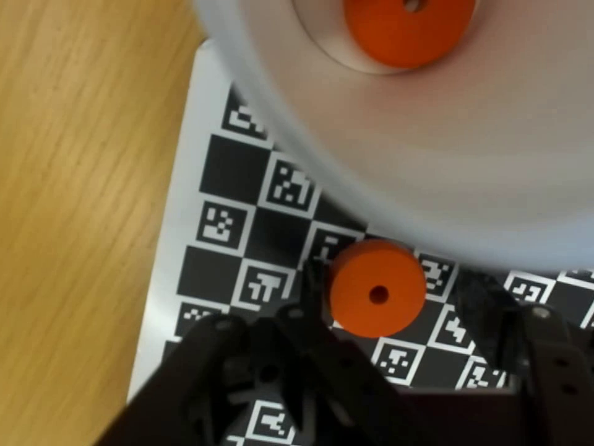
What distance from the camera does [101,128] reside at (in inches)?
6.05

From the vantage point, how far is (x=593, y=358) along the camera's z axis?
0.112 meters

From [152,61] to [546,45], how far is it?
112mm

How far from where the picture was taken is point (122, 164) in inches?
6.25

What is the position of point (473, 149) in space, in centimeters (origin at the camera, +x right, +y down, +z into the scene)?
(3.3, -1.4, 8.4)

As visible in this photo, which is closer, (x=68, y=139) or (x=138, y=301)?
(x=68, y=139)

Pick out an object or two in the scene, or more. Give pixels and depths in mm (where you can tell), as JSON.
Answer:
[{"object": "checkered board", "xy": [176, 248], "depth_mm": 161}, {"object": "orange ring", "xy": [377, 297]}, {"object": "white cup", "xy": [470, 198], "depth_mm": 69}]

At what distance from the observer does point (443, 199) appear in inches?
2.61

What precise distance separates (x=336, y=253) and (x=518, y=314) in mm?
64

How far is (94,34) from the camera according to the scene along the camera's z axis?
0.142 meters

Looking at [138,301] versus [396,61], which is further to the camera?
[138,301]

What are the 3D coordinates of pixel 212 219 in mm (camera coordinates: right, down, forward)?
(-29, -1, 158)

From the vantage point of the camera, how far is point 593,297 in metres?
0.178

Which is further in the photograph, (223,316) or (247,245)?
(247,245)

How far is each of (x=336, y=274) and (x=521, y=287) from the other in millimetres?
78

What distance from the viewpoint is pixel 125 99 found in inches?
5.92

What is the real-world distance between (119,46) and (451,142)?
11.0 centimetres

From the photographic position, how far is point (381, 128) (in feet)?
0.288
